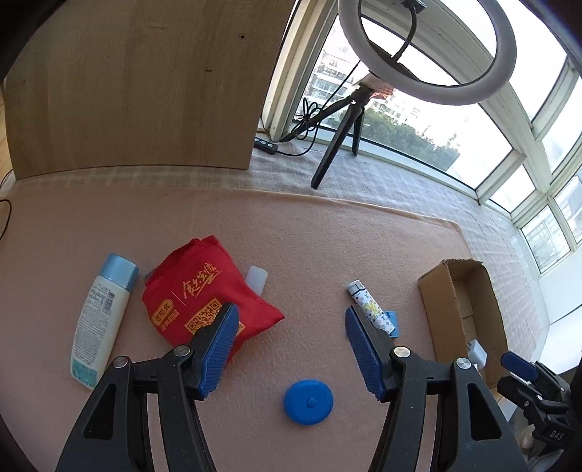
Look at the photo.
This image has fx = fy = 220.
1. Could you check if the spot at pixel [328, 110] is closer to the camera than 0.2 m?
no
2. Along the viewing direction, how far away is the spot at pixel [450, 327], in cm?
24.2 cm
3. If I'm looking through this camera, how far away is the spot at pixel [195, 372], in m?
0.065 m
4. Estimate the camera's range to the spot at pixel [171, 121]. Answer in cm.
24.7 cm
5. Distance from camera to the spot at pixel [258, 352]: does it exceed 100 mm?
yes
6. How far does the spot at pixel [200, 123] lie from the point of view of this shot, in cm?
26.3 cm
